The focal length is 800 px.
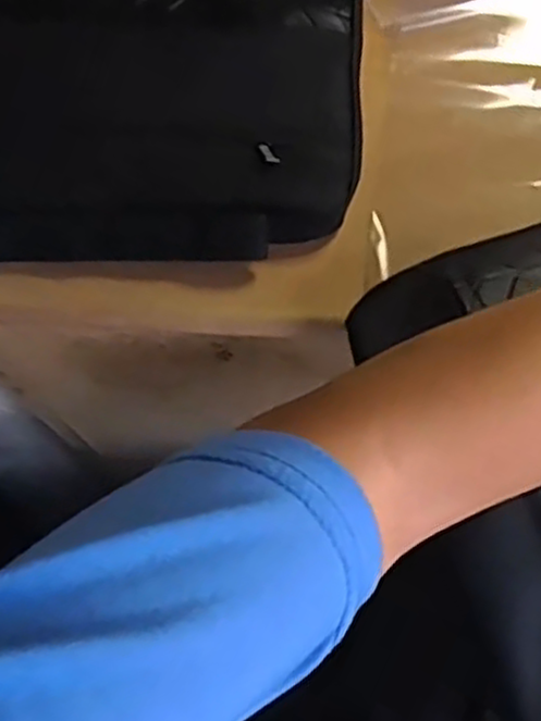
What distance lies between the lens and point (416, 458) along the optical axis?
9.25 inches

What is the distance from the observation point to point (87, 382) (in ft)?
1.94

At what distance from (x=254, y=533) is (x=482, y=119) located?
1.046ft

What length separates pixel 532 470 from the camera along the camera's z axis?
0.25 m

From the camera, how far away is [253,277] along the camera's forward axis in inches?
16.36

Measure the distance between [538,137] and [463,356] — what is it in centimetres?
23.8

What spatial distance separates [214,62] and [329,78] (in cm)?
6.5

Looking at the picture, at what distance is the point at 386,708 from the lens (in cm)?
50.7

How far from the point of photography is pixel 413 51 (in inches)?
18.14

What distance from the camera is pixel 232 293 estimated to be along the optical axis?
41.4 cm

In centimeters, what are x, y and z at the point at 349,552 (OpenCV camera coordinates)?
(2.3, 5.3, 22.5)

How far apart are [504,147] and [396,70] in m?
0.08

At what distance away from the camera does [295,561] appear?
21.4 cm

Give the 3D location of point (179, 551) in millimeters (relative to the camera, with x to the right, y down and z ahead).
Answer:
(-22, 48, 208)

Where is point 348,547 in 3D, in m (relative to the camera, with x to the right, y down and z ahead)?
(0.023, 0.052, 0.224)

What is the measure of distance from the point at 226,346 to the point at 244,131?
143mm

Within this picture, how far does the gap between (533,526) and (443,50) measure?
28.8cm

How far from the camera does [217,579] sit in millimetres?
206
